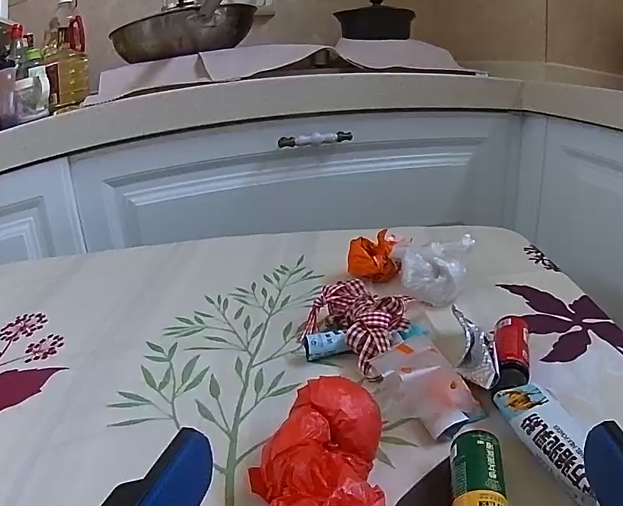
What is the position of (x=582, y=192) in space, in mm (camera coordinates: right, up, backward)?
(453, 115, -684)

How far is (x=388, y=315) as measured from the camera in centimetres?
28.4

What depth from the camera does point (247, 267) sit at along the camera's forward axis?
44.7 cm

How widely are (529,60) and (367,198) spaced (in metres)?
0.519

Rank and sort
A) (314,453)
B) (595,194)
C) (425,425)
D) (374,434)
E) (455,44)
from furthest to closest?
(455,44) → (595,194) → (425,425) → (374,434) → (314,453)

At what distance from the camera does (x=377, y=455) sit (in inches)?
8.22

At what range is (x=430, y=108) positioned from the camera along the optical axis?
0.739 metres

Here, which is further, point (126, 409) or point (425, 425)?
point (126, 409)

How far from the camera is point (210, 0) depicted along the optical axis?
69.8 cm

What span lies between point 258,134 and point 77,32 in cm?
55.5

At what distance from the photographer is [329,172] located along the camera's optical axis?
75.2 cm

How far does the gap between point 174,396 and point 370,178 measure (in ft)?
1.909

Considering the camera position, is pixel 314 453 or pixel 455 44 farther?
pixel 455 44

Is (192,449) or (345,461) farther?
(345,461)

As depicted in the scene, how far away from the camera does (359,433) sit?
0.601 ft

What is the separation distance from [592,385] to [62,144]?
0.708m

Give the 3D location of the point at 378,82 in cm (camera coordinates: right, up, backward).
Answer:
(9.8, 27.5, -70.0)

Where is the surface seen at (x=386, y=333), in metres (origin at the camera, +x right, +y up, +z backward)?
(0.046, -0.049, -0.278)

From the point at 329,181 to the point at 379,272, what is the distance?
40.5 centimetres

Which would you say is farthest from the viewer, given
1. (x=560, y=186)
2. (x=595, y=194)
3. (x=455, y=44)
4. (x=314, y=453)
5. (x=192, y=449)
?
(x=455, y=44)

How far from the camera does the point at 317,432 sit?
0.176 meters

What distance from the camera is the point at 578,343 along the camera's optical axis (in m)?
0.270

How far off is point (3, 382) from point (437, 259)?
0.352 meters
